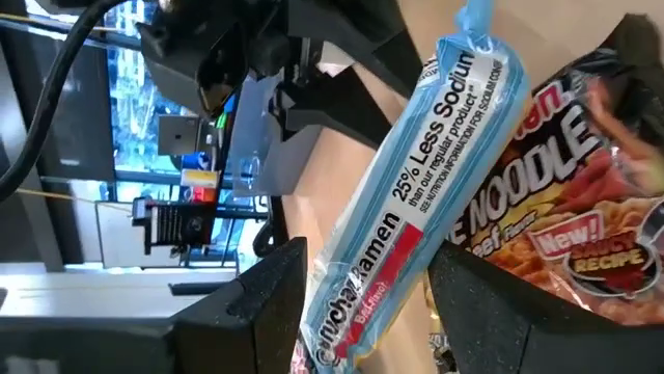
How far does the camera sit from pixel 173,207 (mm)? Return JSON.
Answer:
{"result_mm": 2167}
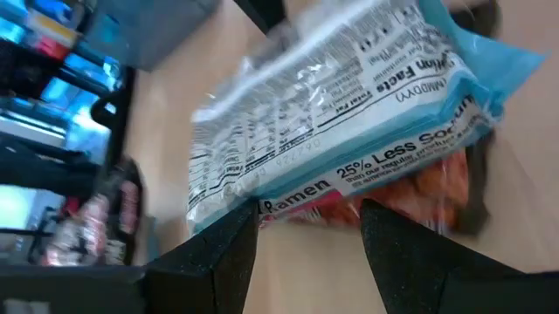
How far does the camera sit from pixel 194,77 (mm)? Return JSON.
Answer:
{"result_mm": 344}
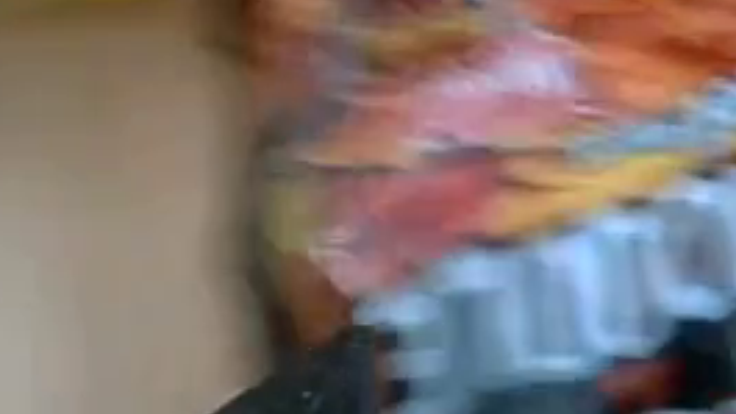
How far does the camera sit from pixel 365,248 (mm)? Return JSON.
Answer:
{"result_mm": 118}
